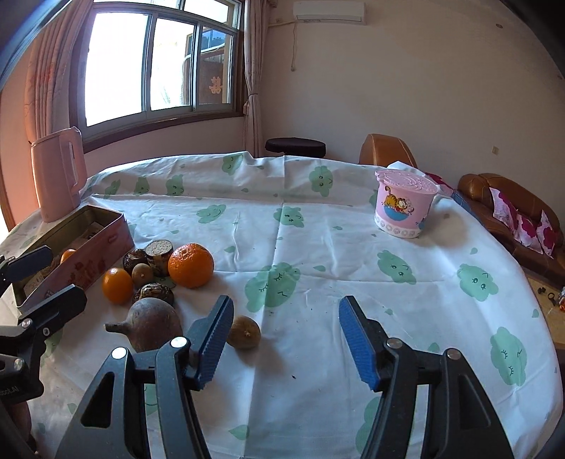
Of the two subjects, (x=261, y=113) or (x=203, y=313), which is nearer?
(x=203, y=313)

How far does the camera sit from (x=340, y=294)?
0.202 m

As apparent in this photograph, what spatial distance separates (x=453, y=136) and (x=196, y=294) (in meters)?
2.664

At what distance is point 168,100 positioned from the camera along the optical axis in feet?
4.113

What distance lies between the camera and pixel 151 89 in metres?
1.054

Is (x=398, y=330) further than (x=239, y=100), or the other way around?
(x=239, y=100)

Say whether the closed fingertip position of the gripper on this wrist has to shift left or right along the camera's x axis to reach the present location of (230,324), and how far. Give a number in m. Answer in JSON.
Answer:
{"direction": "left", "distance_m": 0.031}

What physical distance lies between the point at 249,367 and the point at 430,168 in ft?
8.452

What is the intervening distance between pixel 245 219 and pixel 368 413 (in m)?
0.282

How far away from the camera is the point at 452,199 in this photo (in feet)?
1.012

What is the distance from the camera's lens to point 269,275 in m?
0.213

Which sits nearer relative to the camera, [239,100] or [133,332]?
[133,332]

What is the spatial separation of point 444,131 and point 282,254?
8.224 ft

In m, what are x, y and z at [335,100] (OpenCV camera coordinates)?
(0.539, -1.535, 1.921)

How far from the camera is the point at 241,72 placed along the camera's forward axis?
174.1cm

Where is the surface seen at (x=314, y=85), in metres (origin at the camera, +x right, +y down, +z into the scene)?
(0.324, -1.719, 1.893)

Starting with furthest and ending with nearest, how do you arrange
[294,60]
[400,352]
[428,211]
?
[294,60], [428,211], [400,352]

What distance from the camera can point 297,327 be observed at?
17.1 centimetres

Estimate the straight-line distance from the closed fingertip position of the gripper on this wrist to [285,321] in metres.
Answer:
0.055

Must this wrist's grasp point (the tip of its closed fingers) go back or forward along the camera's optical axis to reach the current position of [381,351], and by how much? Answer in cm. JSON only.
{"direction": "back", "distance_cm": 6.0}

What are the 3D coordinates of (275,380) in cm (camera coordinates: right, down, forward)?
(-0.7, 9.6, 13.1)

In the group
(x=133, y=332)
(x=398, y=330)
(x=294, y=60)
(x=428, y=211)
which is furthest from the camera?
(x=294, y=60)

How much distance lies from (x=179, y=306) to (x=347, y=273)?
17.5 centimetres

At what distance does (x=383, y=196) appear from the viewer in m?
0.290

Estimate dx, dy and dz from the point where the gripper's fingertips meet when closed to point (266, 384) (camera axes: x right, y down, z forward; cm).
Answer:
(-1.4, 6.2, -0.2)

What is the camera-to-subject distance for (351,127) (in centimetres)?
202.0

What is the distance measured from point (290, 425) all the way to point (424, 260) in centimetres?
25.4
